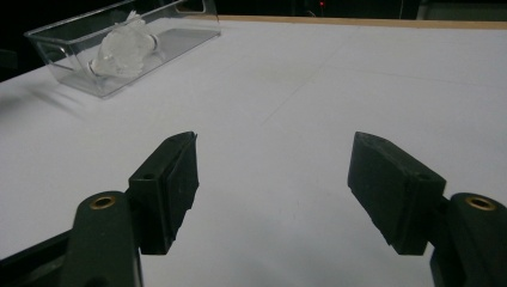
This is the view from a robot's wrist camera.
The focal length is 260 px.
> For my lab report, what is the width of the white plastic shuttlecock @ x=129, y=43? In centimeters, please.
8.9 cm
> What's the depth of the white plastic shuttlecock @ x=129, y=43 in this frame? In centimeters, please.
34.5 cm
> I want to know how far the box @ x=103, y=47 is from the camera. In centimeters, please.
32.0 cm
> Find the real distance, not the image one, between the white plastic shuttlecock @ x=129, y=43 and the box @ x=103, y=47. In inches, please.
1.4 in
